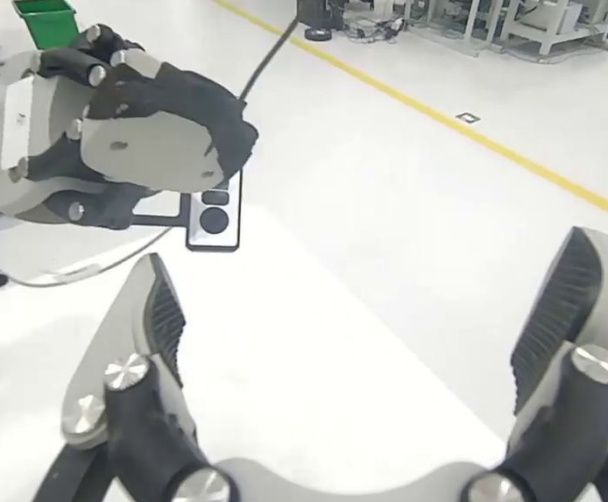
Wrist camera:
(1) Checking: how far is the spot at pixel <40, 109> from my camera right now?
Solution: The range from the camera to the spot at pixel <40, 109> is 0.170 meters.
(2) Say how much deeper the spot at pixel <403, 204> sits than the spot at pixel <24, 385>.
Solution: The front-to-back separation from the spot at pixel <24, 385> back to the spot at pixel <403, 204> is 1.322 meters.
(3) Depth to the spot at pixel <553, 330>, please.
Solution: The distance between the lens and the spot at pixel <553, 330> is 0.076 meters.
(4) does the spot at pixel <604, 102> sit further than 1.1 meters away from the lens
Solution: yes
